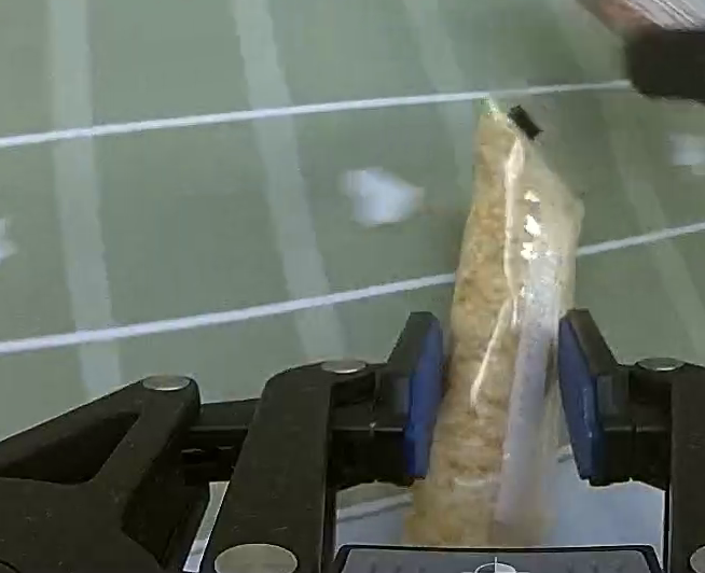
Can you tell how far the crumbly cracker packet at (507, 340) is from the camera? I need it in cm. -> approx. 13.1 cm
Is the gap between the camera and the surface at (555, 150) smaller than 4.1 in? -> no
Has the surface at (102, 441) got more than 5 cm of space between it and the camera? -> yes
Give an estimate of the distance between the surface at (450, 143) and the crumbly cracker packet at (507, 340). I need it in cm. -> approx. 9.0 cm
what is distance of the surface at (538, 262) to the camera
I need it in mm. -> approx. 144 mm
